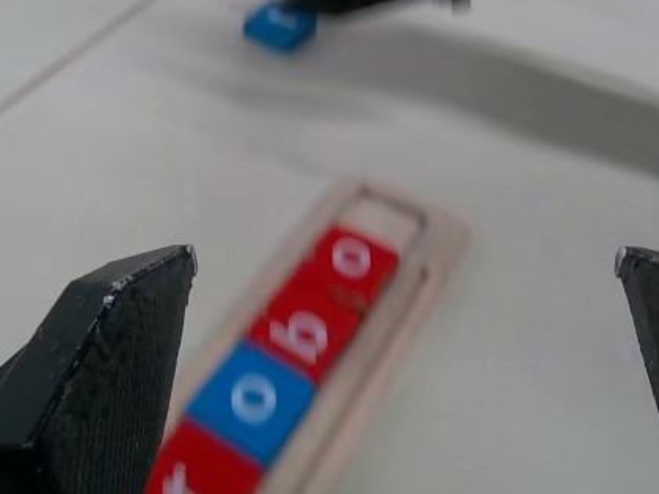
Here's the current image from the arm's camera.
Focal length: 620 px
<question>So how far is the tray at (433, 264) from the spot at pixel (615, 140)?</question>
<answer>0.128 m.</answer>
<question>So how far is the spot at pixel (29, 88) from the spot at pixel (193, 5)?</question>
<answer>0.106 m.</answer>
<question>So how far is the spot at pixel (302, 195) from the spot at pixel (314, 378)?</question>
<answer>0.087 m.</answer>
